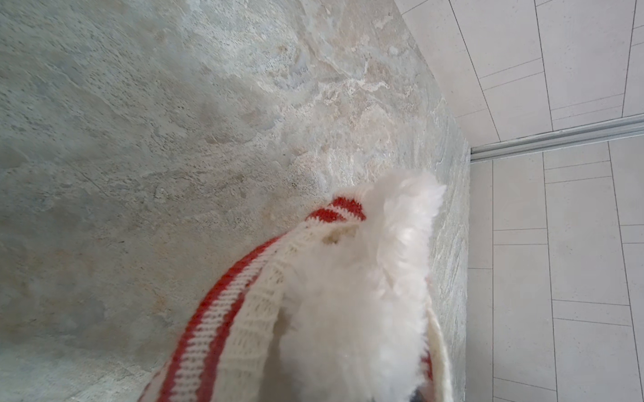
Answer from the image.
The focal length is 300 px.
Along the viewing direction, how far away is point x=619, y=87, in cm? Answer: roughly 58.6 cm
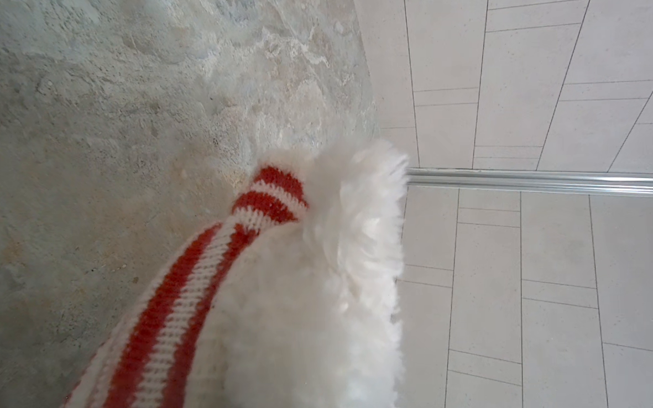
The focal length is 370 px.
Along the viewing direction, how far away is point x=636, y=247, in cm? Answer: roughly 77.9 cm
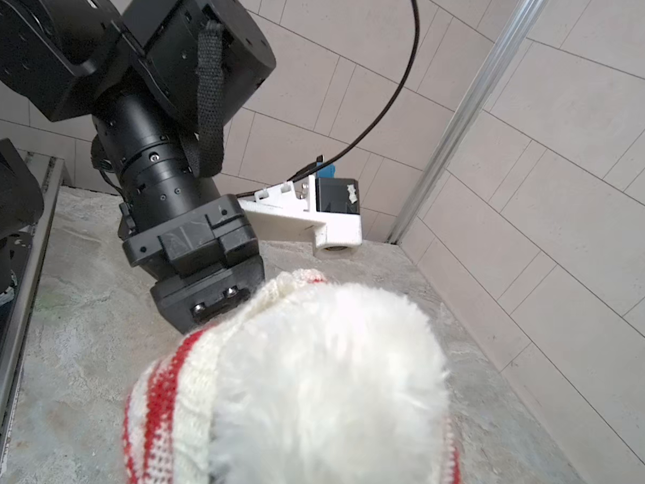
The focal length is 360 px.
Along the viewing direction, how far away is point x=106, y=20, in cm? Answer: roughly 23.4 cm
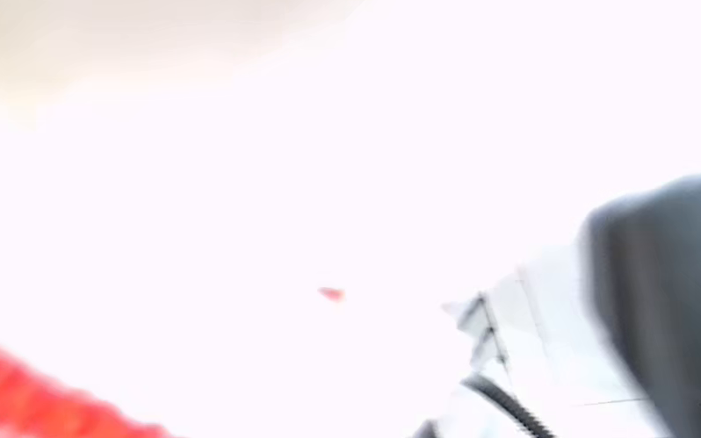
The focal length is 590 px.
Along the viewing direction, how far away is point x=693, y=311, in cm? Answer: roughly 7.8 cm
